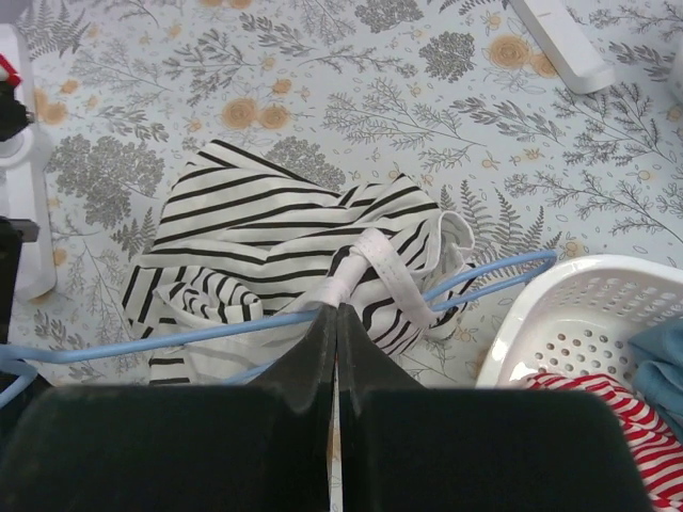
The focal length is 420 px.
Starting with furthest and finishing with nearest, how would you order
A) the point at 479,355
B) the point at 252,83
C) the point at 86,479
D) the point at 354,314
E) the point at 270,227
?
the point at 252,83 > the point at 270,227 > the point at 479,355 > the point at 354,314 > the point at 86,479

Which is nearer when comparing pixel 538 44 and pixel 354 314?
pixel 354 314

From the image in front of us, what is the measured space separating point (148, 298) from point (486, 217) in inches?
12.07

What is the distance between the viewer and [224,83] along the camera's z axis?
0.472m

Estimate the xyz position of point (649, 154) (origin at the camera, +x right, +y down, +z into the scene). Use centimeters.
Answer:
(27.7, -9.6, 37.3)

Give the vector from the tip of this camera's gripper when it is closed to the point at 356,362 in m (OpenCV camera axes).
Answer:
(0.005, 0.003, -0.059)

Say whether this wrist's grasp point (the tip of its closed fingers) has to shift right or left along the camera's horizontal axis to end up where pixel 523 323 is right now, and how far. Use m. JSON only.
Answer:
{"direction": "right", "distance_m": 0.120}

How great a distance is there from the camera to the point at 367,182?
394mm

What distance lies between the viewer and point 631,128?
382mm

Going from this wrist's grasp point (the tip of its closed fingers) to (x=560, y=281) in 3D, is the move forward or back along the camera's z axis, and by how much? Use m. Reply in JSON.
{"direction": "forward", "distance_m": 0.124}

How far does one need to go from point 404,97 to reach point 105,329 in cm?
38.3

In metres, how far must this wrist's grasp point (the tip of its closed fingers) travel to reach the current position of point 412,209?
0.216

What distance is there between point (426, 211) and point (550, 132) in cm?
16.0

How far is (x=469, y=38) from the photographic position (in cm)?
43.6

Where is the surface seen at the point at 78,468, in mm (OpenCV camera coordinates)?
(-19, 15, 30)

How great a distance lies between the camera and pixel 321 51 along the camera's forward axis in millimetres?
462

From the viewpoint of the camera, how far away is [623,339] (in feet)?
1.092

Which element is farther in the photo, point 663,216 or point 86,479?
point 663,216

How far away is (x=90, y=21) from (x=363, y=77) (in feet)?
1.238

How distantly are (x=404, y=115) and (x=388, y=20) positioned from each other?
124 mm

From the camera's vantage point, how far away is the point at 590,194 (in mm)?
373

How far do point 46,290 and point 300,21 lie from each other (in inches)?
15.82

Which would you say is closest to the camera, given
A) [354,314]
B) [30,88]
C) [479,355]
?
[354,314]

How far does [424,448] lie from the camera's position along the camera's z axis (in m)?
0.031

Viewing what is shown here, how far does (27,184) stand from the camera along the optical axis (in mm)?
455

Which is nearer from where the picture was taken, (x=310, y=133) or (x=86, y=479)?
(x=86, y=479)

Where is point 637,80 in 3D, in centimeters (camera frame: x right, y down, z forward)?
(28.1, -17.1, 39.4)
